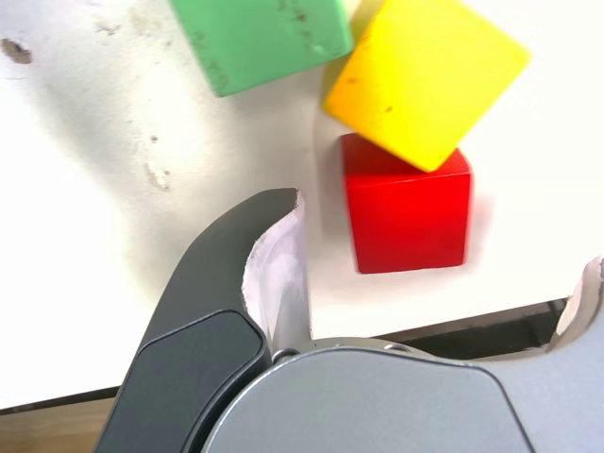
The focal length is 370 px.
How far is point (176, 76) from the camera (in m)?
0.139
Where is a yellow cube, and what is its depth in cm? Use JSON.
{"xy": [425, 80], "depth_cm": 9.7}
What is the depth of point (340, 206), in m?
0.171
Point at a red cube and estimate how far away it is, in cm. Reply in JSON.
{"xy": [408, 212], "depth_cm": 12.5}
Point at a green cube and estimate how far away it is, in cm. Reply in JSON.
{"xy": [260, 39], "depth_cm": 9.3}
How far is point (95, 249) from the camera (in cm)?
19.9
